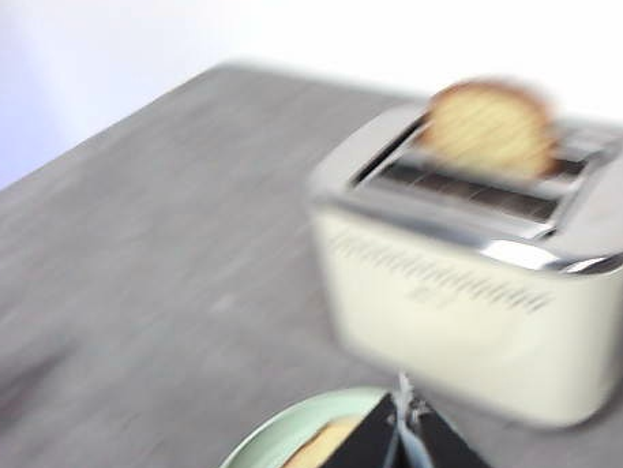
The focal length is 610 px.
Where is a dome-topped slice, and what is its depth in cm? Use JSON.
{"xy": [488, 126], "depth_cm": 45.2}
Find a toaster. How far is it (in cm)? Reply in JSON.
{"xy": [488, 284], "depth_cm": 40.3}
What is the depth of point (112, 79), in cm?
124.9
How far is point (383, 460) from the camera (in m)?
0.098
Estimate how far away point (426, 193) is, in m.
0.434
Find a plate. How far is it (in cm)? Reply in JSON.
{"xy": [248, 460], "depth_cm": 47.7}
